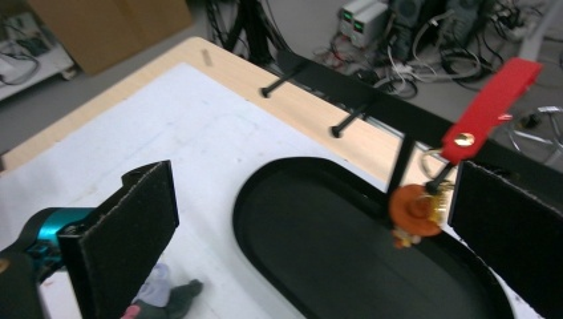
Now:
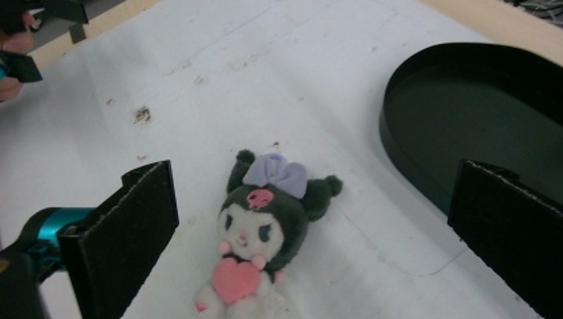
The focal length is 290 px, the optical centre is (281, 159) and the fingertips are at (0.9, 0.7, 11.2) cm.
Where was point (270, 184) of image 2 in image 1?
[139, 300]
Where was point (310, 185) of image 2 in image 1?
[173, 293]
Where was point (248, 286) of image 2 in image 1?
out of view
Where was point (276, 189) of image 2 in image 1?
[143, 304]
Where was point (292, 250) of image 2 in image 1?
out of view
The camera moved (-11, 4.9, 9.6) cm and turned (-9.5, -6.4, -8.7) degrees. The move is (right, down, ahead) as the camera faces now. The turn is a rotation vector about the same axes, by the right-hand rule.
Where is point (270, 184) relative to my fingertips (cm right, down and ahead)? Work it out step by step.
Same point in image 1: (139, 300)
Lens distortion: small
Without the rotation = (139, 300) rotated by (9.5, 6.4, 8.7) degrees = (170, 222)
Parallax in x = 170 - 270 = -100 px
Pixels from centre = 170 - 281 = -111 px
Depth = (focal length · move right - pixels from centre · move ahead) / parallax = (290 · (-11) - (-111) · 9.6) / (-100) = (-3190 - (-1065.6)) / (-100) = -2124.4 / (-100) = 21.2 cm
Right of the camera = (x - centre x) · depth / focal length = (270 - 281) · 21.2 / 290 = -0.8 cm
Down from the camera = (y - centre y) · depth / focal length = (184 - 159) · 21.2 / 290 = 1.8 cm
Offset = (right, down, depth) - fingertips = (-0.8, 1.8, 21.2) - (0.9, 0.7, 11.2) = (-1.7, 1.1, 10.0) cm
Between the fingers? no
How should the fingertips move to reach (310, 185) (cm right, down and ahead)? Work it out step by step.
Same point in image 1: (173, 293)
Lens distortion: small
Without the rotation = (173, 293) rotated by (9.5, 6.4, 8.7) degrees = (200, 221)
Parallax in x = 200 - 310 = -110 px
Pixels from centre = 200 - 281 = -81 px
Depth = (focal length · move right - pixels from centre · move ahead) / parallax = (290 · (-11) - (-81) · 9.6) / (-110) = (-3190 - (-777.6)) / (-110) = -2412.4 / (-110) = 21.9 cm
Right of the camera = (x - centre x) · depth / focal length = (310 - 281) · 21.9 / 290 = 2.2 cm
Down from the camera = (y - centre y) · depth / focal length = (185 - 159) · 21.9 / 290 = 2.0 cm
Offset = (right, down, depth) - fingertips = (2.2, 2.0, 21.9) - (0.9, 0.7, 11.2) = (1.3, 1.3, 10.7) cm
Between the fingers? no
